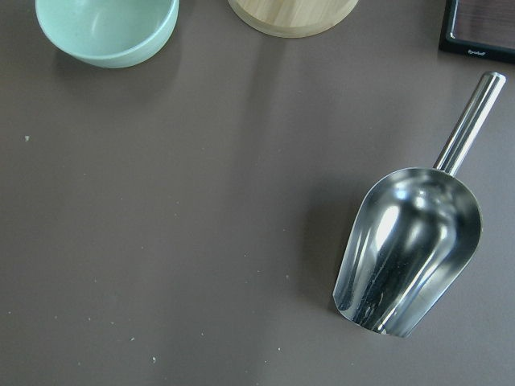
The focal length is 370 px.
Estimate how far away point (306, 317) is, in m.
0.335
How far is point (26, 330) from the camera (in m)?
0.346
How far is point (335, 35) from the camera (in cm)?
38.2
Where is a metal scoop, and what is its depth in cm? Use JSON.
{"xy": [415, 233], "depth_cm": 32.2}
